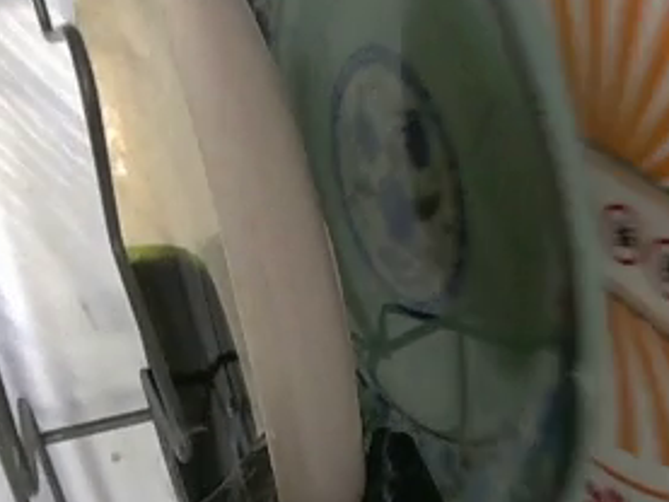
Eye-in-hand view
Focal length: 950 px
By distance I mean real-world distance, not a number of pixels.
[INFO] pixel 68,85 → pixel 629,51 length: 145mm
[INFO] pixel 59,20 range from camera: 240mm
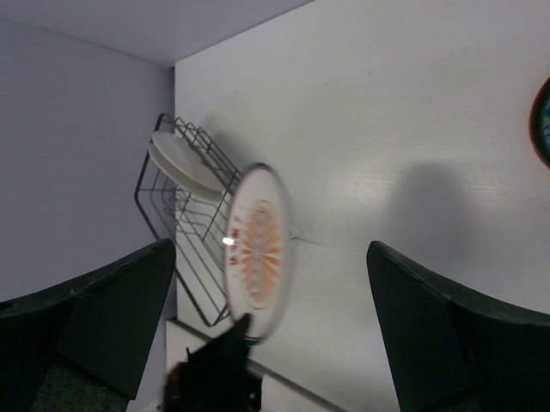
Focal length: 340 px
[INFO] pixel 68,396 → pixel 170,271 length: 70mm
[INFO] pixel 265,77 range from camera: 663mm
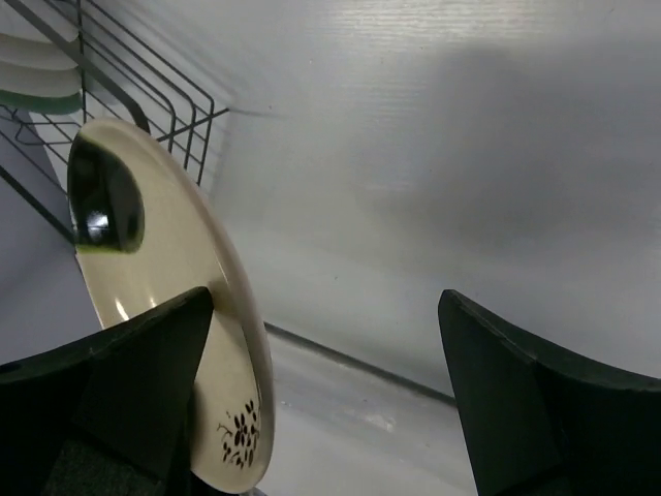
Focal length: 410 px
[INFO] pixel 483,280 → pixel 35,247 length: 765mm
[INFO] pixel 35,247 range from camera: 717mm
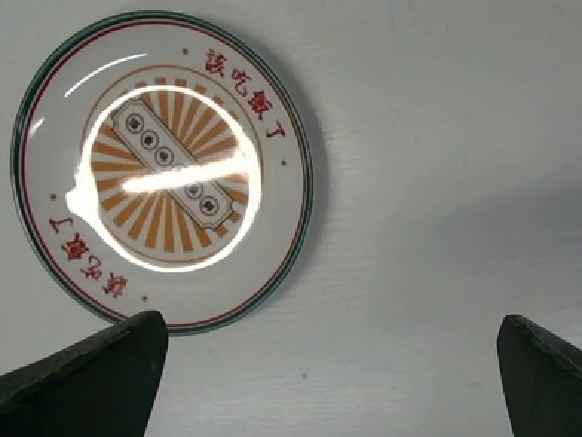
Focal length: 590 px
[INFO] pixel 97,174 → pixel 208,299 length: 98mm
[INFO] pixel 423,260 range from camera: 318mm
